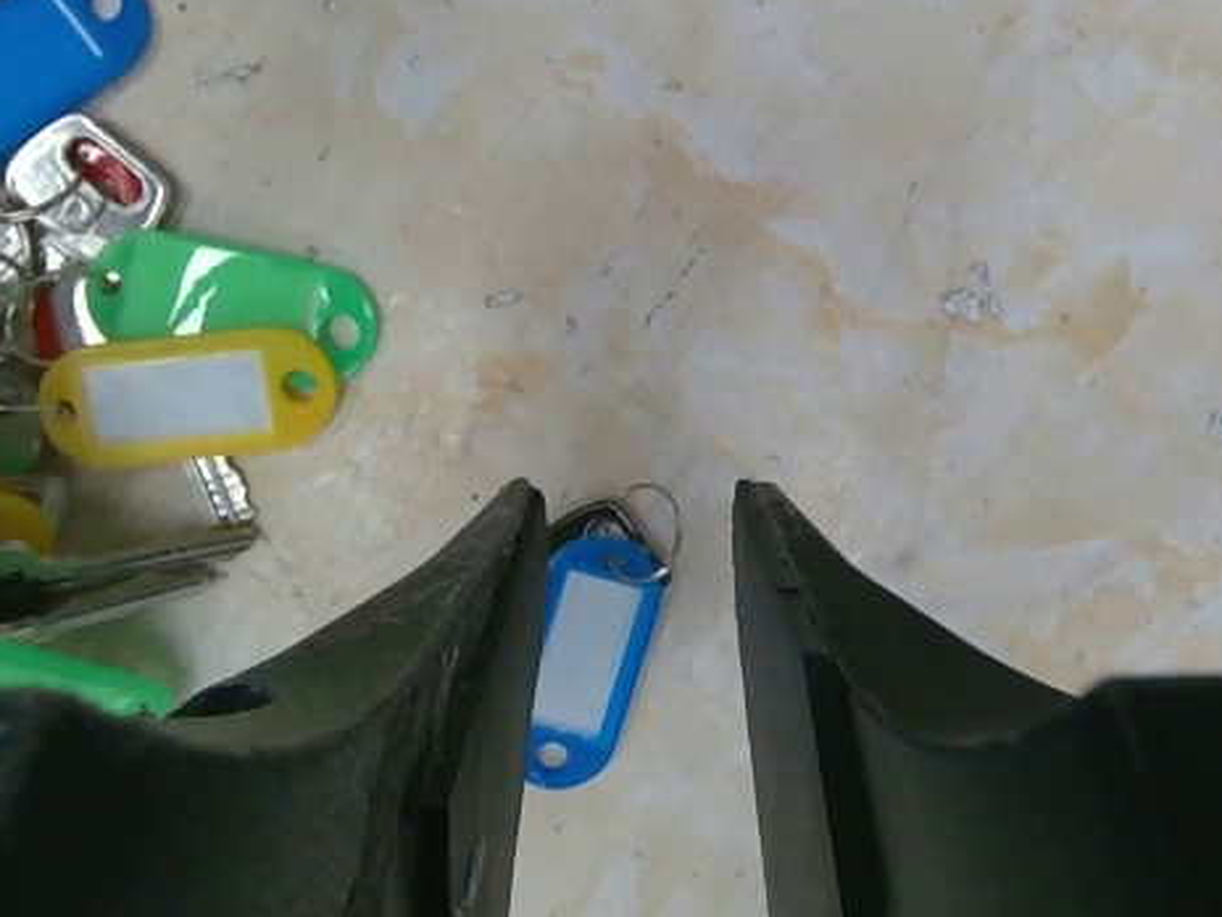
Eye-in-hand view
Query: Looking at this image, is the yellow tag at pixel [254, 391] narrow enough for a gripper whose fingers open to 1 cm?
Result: nope
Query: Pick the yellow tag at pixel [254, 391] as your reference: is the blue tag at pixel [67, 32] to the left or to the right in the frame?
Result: left
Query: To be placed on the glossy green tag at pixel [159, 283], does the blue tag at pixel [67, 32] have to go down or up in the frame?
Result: down
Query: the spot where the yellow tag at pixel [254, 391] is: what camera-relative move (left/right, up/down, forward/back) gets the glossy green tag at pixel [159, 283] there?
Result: right: 1.5 cm / down: 1.9 cm / forward: 0.4 cm
